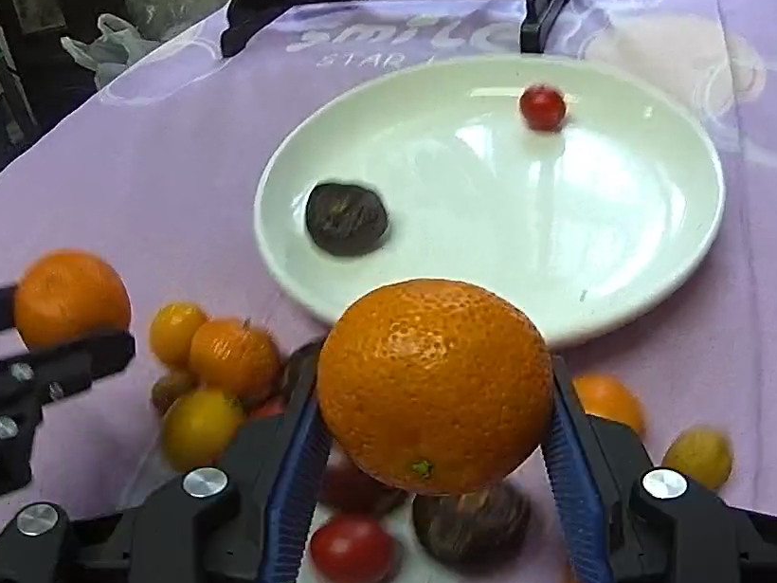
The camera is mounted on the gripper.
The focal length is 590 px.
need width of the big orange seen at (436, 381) ~41 millimetres
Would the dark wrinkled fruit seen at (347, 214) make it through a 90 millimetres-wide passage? Yes
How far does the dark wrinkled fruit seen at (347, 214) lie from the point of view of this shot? ~302 millimetres
